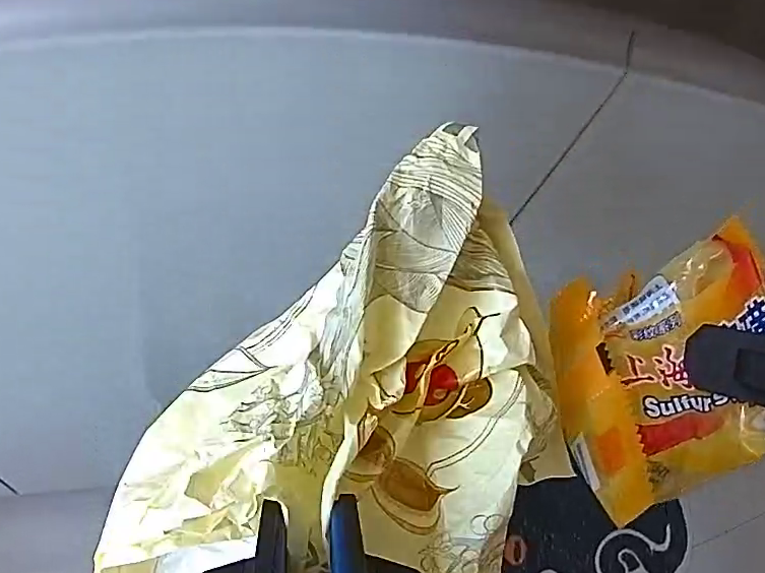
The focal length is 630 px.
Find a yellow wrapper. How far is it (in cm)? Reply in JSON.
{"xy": [402, 389], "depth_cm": 12.0}
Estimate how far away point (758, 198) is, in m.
0.34
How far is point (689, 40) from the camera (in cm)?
17.2
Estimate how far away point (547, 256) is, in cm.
37.5
